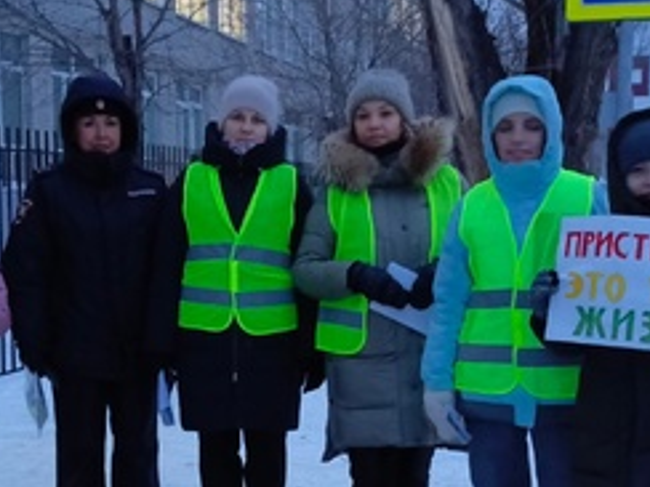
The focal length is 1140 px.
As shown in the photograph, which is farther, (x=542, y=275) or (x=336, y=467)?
(x=336, y=467)

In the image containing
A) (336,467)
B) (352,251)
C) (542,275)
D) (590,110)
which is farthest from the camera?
(590,110)

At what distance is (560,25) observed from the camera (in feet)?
30.3

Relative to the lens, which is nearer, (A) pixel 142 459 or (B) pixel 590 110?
(A) pixel 142 459

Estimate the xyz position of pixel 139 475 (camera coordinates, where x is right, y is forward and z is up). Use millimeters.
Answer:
(-738, 4477, -923)

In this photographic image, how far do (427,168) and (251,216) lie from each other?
2.22 ft

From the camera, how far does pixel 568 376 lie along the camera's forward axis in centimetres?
352

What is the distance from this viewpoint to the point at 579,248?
10.9ft

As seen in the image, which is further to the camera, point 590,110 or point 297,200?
point 590,110

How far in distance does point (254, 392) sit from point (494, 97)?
54.6 inches

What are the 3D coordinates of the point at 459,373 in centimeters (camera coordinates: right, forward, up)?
(42, 362, -41)

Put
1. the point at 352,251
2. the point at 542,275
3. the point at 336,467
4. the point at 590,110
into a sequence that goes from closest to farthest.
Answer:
1. the point at 542,275
2. the point at 352,251
3. the point at 336,467
4. the point at 590,110

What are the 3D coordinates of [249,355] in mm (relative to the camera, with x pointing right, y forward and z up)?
(-284, 4228, -417)

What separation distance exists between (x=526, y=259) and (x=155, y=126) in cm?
1808

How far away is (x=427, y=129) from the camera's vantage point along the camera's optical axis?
409 cm

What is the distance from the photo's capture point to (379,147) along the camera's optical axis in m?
4.09

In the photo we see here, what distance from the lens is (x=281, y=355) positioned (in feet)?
14.0

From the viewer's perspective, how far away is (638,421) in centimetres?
324

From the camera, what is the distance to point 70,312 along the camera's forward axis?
14.1 ft

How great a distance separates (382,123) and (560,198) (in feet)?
2.44

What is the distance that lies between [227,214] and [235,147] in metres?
0.25

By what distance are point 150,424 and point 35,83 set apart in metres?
13.6

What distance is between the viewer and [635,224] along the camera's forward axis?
3.26 metres
